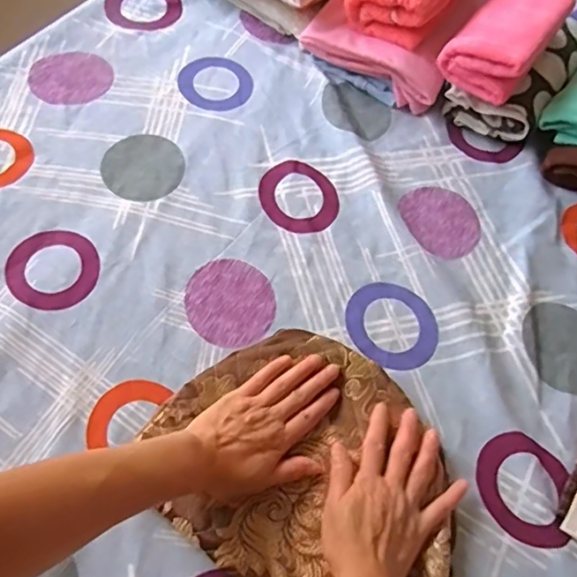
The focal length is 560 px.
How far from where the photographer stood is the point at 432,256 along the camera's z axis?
0.60m

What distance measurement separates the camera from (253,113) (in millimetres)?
681

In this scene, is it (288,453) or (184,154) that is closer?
(288,453)

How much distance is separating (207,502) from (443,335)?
276 mm

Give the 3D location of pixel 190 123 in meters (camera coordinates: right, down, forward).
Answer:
(-0.118, -0.198, 0.669)

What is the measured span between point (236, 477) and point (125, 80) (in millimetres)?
497

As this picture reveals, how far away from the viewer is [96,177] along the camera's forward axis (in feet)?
2.04

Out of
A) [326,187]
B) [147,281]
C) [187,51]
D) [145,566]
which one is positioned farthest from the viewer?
[187,51]

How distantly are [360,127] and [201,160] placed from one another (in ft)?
0.64

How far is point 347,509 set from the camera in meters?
0.45

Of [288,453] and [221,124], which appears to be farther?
[221,124]

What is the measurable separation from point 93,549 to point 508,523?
1.148ft

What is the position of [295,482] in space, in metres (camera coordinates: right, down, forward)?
(0.006, 0.165, 0.484)

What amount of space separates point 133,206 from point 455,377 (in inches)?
14.86

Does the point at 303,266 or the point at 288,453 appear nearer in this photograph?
the point at 288,453

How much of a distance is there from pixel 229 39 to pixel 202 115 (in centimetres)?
13.8

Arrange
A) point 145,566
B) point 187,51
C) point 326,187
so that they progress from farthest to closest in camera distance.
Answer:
point 187,51 → point 326,187 → point 145,566

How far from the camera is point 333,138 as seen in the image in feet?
2.17

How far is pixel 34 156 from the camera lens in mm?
627

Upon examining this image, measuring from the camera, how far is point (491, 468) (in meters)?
0.51

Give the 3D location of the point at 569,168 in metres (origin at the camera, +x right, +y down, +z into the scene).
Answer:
(0.316, -0.135, 0.635)

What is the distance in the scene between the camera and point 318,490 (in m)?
0.48

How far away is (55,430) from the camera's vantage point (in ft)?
1.63
